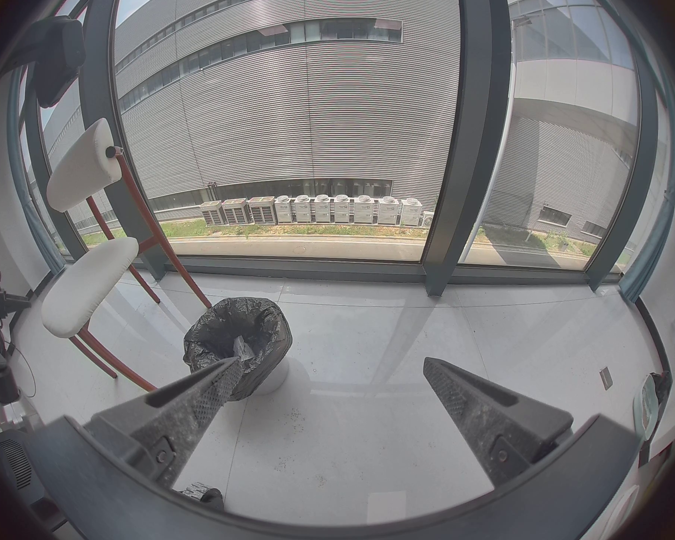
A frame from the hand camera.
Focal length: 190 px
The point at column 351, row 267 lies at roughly 86.2 centimetres from the camera.
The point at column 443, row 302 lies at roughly 76.6 centimetres from the camera.
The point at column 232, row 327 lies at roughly 46.8 centimetres from the camera.
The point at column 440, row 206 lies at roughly 67.7 centimetres from the camera.
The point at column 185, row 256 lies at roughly 95.9 centimetres from the camera.
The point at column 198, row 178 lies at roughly 65.8 centimetres from the camera.
